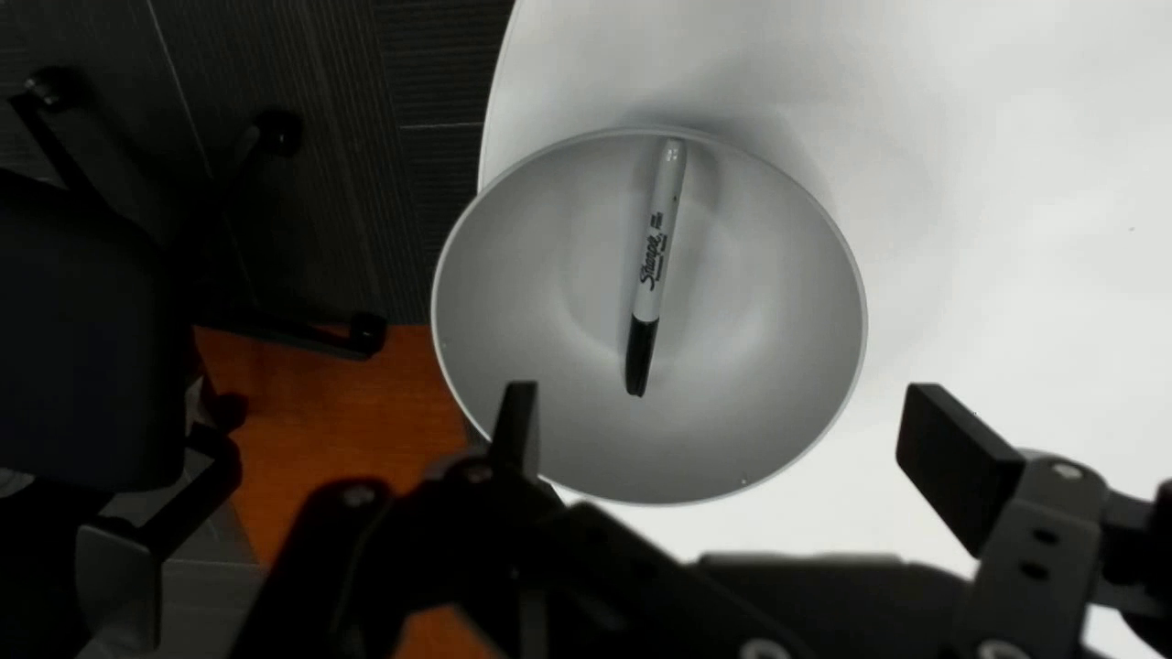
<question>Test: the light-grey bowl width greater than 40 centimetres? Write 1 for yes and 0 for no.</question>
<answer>0</answer>
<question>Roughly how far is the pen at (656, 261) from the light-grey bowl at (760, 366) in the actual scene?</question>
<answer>The distance is about 7.9 centimetres.</answer>
